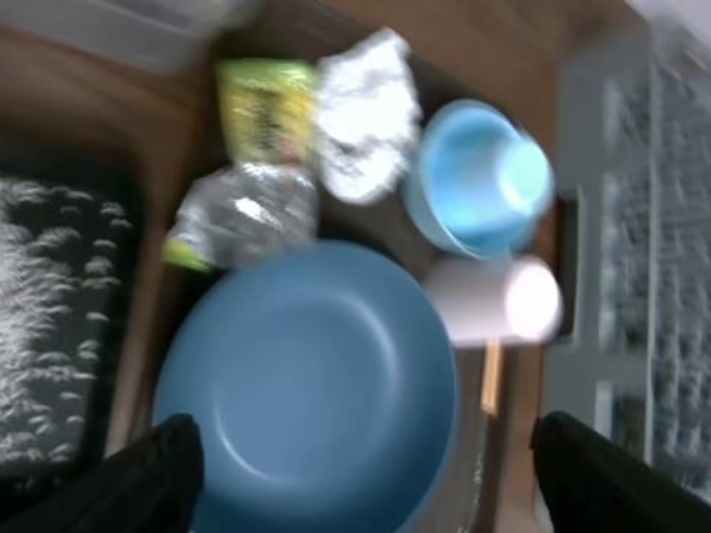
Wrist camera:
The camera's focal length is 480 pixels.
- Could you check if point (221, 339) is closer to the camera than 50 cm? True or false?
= True
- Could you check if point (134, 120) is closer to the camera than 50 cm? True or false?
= True
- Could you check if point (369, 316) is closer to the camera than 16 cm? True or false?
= False
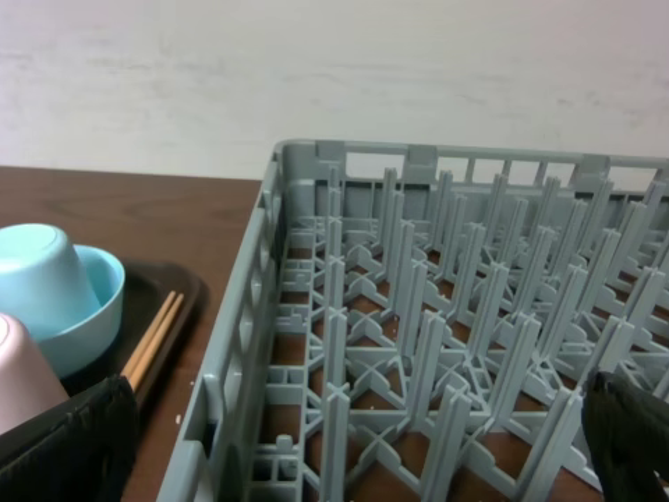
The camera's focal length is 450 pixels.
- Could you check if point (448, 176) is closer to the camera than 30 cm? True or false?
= False
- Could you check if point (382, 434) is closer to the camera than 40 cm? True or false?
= True
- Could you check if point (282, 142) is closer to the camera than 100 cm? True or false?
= True
